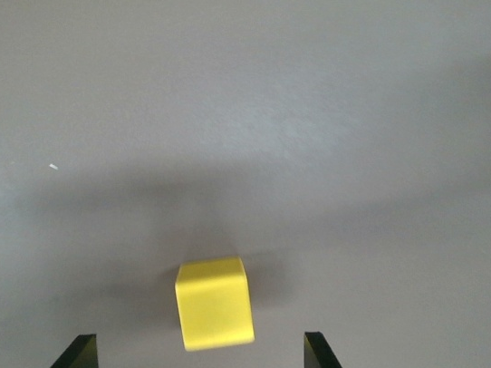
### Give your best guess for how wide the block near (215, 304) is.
From the image, the width of the block near (215, 304) is estimated at 51 millimeters.

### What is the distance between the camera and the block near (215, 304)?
The scene depth at the block near (215, 304) is 245 millimeters.

